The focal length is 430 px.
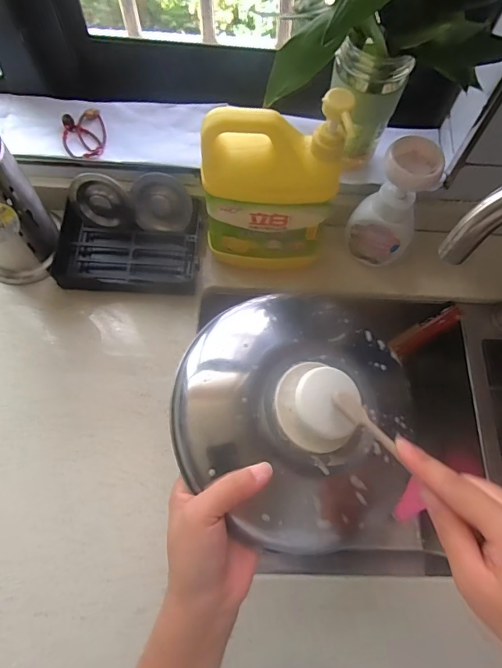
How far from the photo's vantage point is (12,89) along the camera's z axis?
0.594 meters

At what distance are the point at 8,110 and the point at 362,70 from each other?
1.547 feet

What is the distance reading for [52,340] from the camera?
563 mm

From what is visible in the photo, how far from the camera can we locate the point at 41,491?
0.488m

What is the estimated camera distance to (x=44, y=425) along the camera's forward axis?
0.516m

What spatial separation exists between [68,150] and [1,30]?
0.481ft

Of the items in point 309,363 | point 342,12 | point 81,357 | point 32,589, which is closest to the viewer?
point 309,363

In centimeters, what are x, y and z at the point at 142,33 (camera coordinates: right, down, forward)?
(-16.7, -46.4, 68.0)

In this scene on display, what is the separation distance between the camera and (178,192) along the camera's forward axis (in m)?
0.576

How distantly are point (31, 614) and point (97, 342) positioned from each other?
12.22 inches

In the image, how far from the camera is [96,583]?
0.454m

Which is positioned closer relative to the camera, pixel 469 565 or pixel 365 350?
pixel 469 565

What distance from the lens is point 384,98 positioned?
1.595 ft

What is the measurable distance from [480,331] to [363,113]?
1.104 feet

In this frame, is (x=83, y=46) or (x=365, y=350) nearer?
(x=365, y=350)

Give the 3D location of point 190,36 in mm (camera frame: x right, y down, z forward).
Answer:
(-94, -465, 686)

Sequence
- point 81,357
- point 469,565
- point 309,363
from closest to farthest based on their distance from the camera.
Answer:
point 469,565 → point 309,363 → point 81,357

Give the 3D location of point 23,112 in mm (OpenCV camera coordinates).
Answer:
(-309, -301, 600)

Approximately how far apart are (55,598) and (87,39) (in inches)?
26.82

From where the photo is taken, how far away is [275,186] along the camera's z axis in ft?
1.496

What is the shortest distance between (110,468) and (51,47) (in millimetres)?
535

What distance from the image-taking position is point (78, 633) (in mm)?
442

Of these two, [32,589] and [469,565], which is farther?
[32,589]
